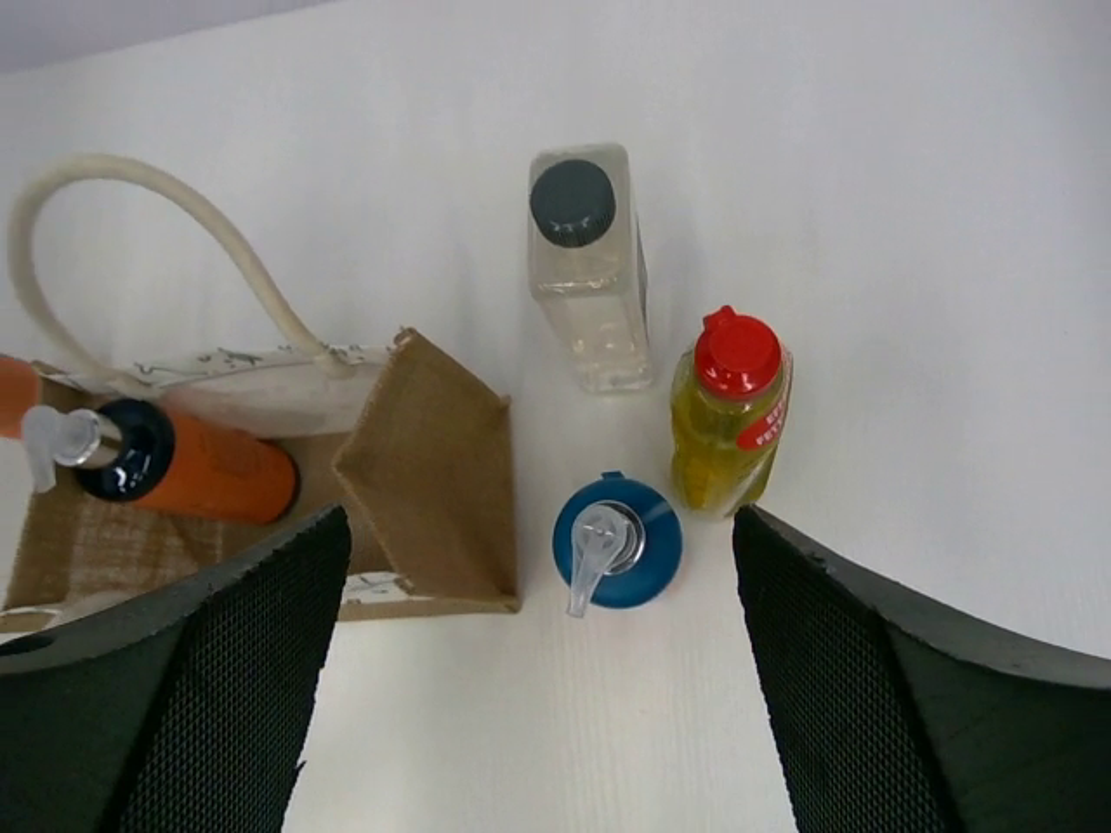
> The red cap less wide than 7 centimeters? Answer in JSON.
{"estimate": true}
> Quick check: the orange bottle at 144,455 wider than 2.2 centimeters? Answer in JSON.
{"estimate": true}
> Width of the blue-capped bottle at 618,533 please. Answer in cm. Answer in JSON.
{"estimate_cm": 5.4}
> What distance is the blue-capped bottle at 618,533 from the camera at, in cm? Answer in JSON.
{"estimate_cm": 24.8}
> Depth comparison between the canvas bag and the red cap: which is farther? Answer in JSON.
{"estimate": "canvas bag"}
